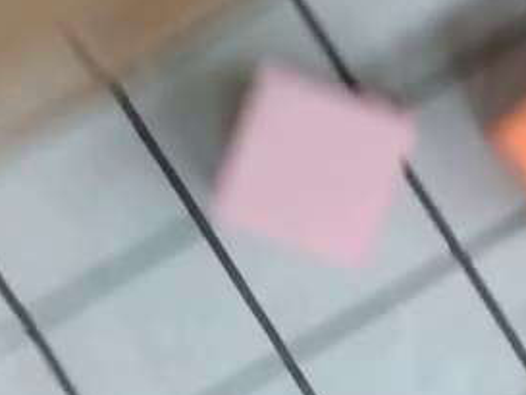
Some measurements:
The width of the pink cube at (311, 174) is 0.035 m.
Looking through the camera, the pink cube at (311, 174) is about 0.240 m away.
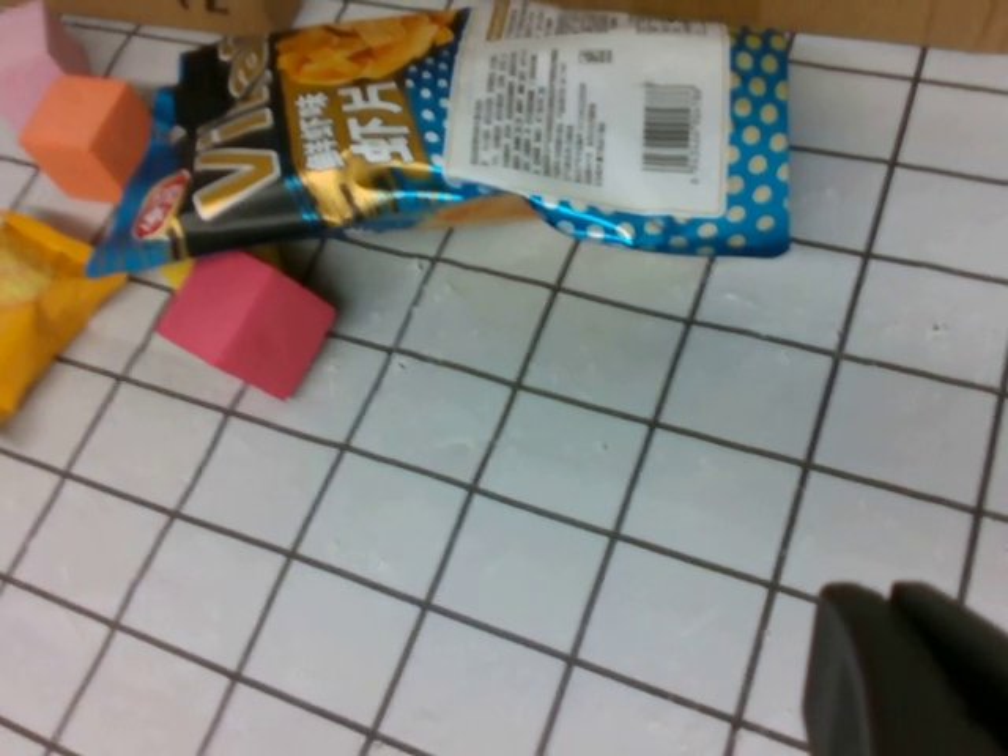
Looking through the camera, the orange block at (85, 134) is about 0.356 m away.
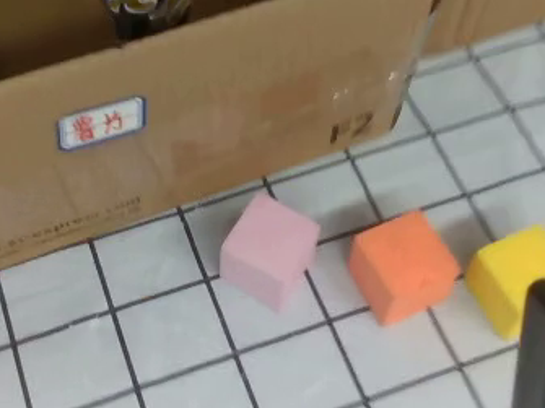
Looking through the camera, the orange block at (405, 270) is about 0.463 m away.
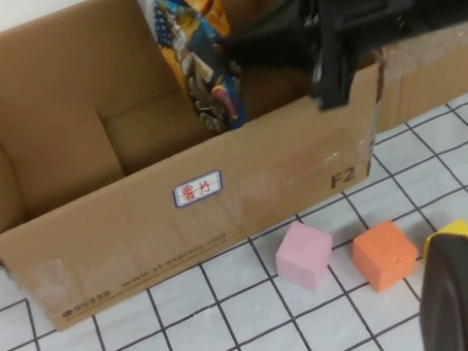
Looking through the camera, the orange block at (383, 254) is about 0.498 m away.
